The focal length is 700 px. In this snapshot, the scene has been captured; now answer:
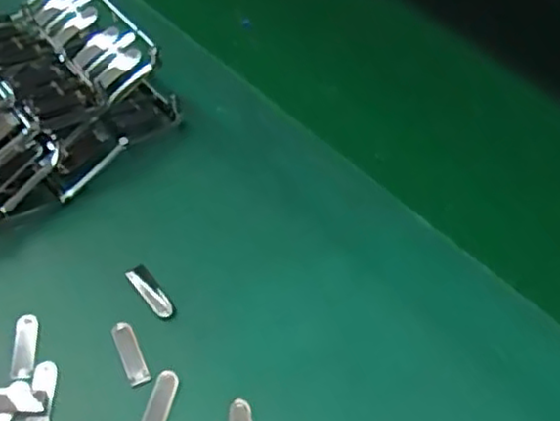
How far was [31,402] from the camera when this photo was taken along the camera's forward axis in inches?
10.83

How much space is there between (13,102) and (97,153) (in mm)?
45

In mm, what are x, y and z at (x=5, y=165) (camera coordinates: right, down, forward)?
(-124, -20, 312)

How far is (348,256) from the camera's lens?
32.3 centimetres

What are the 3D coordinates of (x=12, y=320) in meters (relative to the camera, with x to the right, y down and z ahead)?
(-0.113, 0.047, 0.293)

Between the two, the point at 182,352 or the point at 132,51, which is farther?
the point at 132,51

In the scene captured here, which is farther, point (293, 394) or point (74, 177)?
point (74, 177)

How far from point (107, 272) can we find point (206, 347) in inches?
2.22

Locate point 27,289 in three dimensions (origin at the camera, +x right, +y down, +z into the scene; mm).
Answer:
(-111, 35, 304)

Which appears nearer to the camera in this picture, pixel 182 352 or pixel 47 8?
pixel 182 352

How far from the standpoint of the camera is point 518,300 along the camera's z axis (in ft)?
1.07

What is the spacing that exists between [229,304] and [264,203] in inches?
2.27

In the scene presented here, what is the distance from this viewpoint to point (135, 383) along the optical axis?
283 millimetres

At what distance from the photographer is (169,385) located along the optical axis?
28.4 centimetres

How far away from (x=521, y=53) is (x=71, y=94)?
1471 millimetres

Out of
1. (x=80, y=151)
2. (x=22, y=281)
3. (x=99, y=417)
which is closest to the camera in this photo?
(x=99, y=417)

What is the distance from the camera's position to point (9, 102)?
320mm

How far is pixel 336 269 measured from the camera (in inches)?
12.54

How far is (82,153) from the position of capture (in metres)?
0.34

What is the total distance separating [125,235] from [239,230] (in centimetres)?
5.3

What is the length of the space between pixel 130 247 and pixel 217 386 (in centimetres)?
7.6

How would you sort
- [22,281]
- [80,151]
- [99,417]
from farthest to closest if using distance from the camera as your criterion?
[80,151], [22,281], [99,417]

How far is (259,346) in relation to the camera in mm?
297
